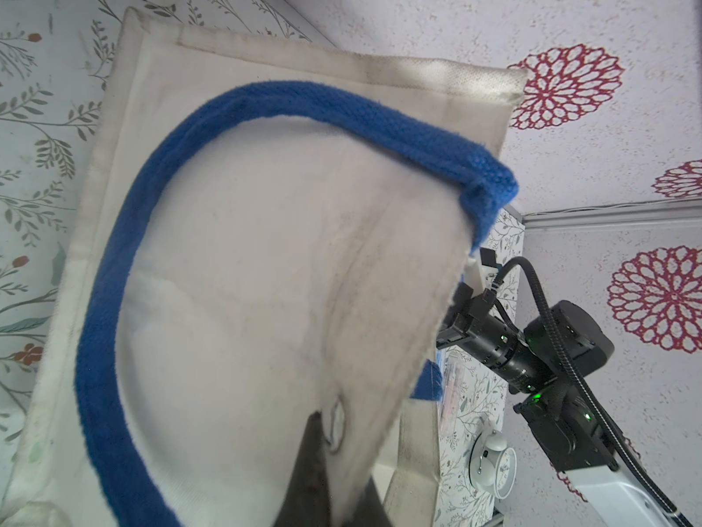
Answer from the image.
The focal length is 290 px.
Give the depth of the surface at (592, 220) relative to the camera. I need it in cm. 77.2
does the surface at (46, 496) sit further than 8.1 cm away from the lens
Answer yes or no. Yes
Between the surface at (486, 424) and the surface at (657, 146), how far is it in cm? 62.2
